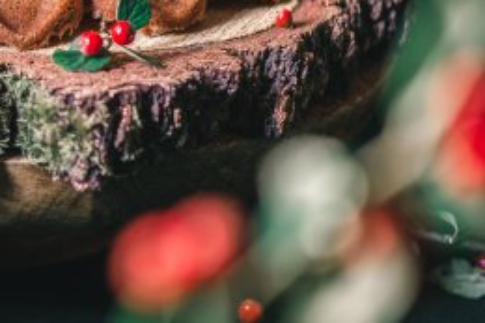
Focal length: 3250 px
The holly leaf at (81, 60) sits 111.0 cm from the camera.
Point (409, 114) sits 93.0 cm from the camera.
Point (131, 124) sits 109.8 cm from the camera.
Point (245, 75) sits 112.0 cm from the camera.
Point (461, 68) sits 92.2 cm from the camera.
